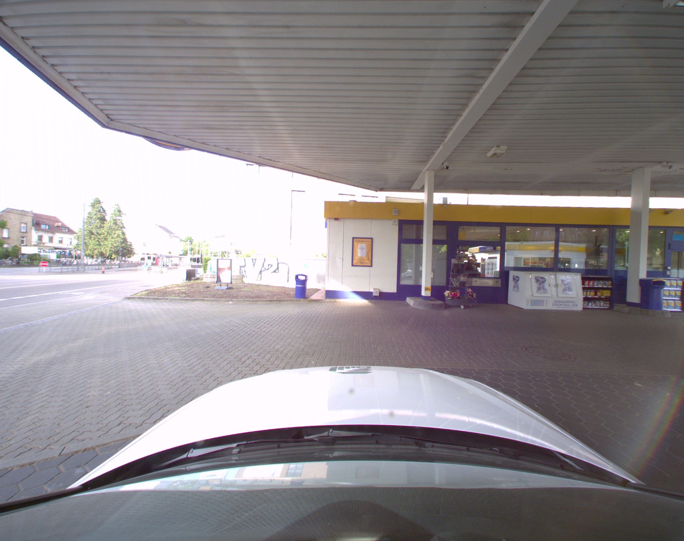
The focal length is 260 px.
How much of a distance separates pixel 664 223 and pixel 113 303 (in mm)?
20685

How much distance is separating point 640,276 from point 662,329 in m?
2.90

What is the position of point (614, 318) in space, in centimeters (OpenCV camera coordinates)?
(748, 136, 714)

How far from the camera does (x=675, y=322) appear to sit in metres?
6.87

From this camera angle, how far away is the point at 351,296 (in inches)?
370

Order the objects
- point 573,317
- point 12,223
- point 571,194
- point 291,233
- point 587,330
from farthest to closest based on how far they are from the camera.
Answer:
1. point 12,223
2. point 291,233
3. point 571,194
4. point 573,317
5. point 587,330

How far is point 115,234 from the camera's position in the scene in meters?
63.1

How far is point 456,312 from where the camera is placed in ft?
24.3

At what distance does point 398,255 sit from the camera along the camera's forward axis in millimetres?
9349

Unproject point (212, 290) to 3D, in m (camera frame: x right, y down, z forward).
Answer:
(-6.49, 1.03, 12.38)

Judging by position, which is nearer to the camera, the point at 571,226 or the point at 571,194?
the point at 571,226

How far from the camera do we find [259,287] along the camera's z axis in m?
14.7

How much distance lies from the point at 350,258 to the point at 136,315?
6912 mm

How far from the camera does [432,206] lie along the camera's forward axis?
8.36 meters

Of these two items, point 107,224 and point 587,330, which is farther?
point 107,224

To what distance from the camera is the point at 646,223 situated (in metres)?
8.94

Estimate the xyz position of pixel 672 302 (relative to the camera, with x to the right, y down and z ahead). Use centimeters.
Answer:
(1090, 110, 856)

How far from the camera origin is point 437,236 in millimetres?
9364

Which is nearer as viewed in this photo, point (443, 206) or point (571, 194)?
point (443, 206)

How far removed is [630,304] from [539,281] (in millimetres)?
3144

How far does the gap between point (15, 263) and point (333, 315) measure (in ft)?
179

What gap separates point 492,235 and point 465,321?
7.74 meters

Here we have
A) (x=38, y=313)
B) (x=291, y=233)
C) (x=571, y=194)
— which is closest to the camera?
(x=38, y=313)
